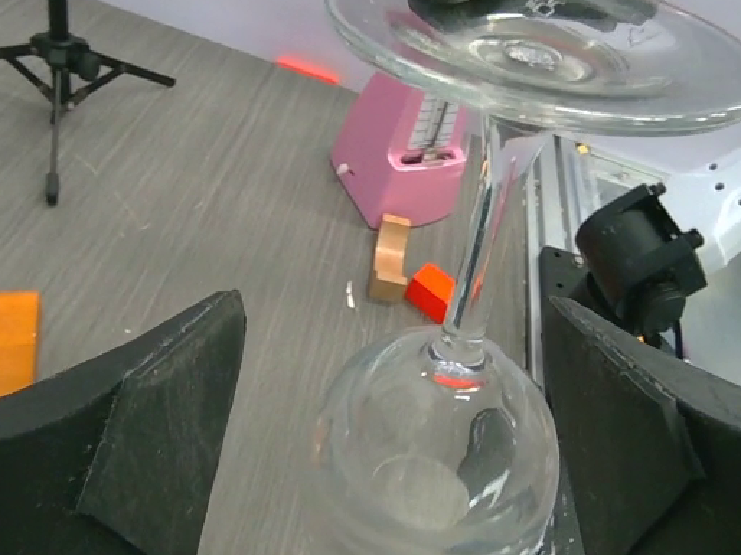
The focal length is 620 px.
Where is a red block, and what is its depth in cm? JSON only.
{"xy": [433, 291], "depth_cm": 49.5}
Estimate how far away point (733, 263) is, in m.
0.699
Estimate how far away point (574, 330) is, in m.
0.122
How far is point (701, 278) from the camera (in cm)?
42.6
